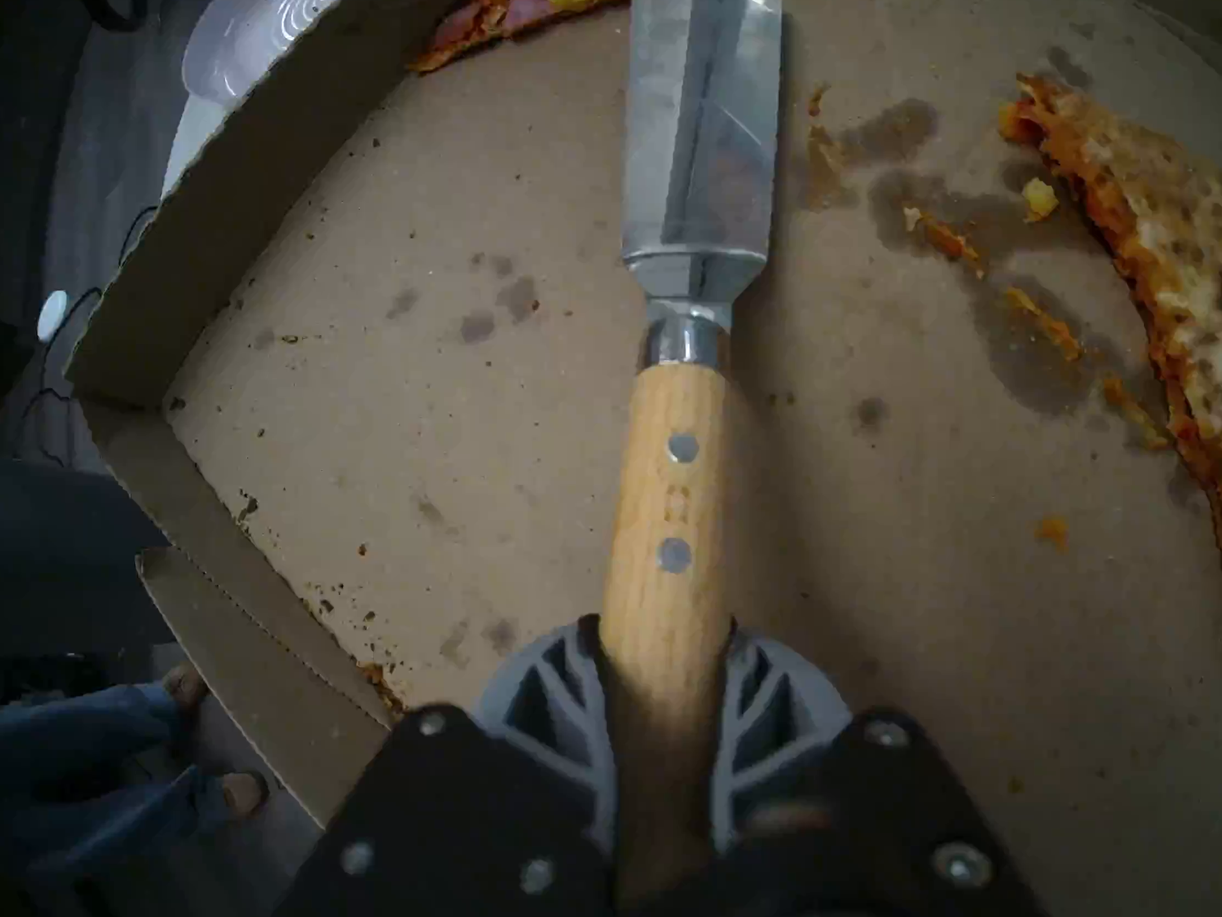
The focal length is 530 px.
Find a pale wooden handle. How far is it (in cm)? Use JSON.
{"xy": [666, 623], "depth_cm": 8.8}
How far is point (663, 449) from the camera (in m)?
0.101
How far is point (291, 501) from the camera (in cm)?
18.0
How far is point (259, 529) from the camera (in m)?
0.181
